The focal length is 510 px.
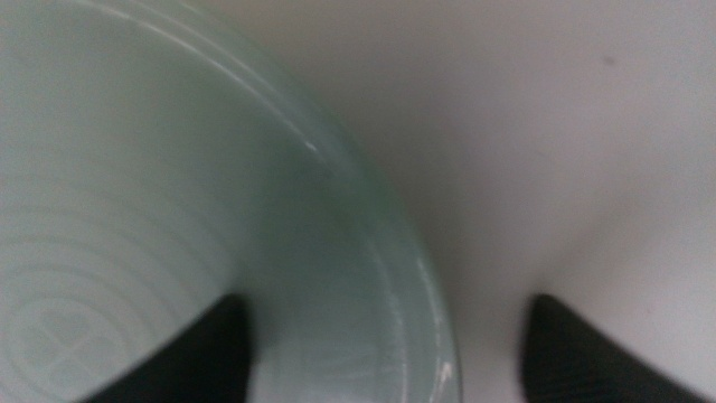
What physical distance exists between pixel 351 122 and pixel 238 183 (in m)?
0.03

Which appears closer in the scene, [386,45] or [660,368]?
[386,45]

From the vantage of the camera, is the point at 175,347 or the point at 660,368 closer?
the point at 175,347

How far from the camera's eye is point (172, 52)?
108 millimetres

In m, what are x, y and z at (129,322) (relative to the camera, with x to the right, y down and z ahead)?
(-0.057, 0.031, 0.127)

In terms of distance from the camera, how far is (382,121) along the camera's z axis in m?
0.11

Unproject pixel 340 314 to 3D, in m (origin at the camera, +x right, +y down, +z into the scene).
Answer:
(-0.004, 0.028, 0.124)

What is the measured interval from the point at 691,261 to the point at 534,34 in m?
0.07

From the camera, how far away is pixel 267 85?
109mm

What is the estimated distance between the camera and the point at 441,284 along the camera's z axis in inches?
4.83

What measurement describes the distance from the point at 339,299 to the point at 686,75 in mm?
91

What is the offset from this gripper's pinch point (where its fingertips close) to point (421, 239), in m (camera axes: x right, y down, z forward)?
(0.008, -0.022, 0.000)

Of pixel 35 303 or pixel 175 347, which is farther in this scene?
pixel 35 303

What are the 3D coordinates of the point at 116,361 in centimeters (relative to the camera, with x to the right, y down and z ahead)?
(-6.2, 4.1, 13.0)

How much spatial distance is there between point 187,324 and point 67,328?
0.03 meters

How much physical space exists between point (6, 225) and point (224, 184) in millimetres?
54

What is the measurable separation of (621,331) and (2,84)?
0.508 feet

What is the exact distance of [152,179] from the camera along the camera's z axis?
0.381ft

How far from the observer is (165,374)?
82 millimetres

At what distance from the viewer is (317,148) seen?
0.368ft

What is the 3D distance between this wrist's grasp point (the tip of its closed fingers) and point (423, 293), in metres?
0.01

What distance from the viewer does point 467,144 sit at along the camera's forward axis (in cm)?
11.3

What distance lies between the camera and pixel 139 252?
4.77 inches

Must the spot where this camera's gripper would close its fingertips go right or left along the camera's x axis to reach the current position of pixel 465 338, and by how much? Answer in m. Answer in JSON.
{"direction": "right", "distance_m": 0.020}
